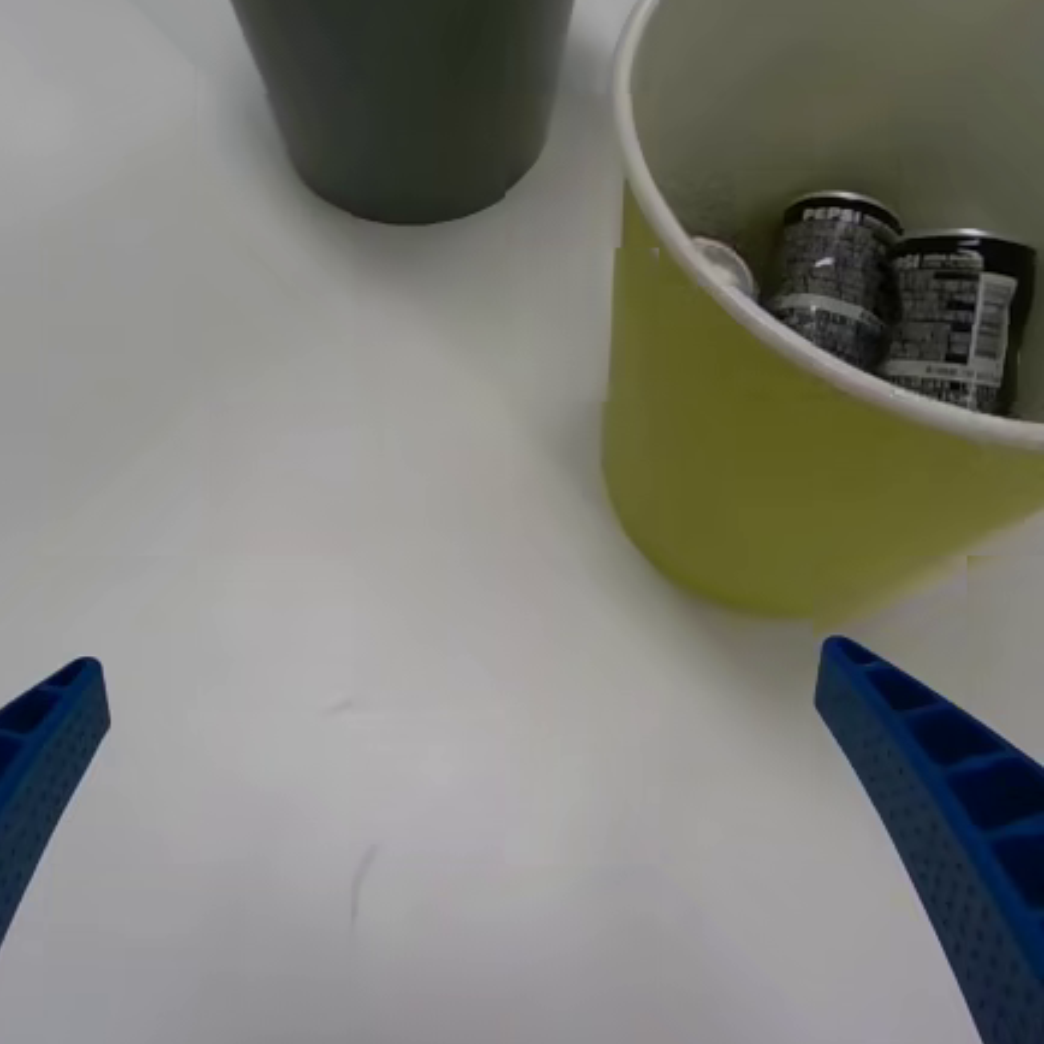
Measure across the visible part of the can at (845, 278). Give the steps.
Actual size ~ 4.5 cm
Endpoints: (777, 265), (888, 286)
Size in pixels = sqrt((888 - 777)**2 + (286 - 265)**2) = 113 px
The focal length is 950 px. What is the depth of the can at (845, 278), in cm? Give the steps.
Depth = focal length * actual size / size in pixels = 950 * 4.5 / 113 = 37.8 cm
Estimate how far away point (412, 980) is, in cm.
35.3
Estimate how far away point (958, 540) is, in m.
0.286
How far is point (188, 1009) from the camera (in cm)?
34.7
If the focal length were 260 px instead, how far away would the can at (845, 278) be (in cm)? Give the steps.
Depth = focal length * actual size / size in pixels = 260 * 4.5 / 113 = 10.4 cm
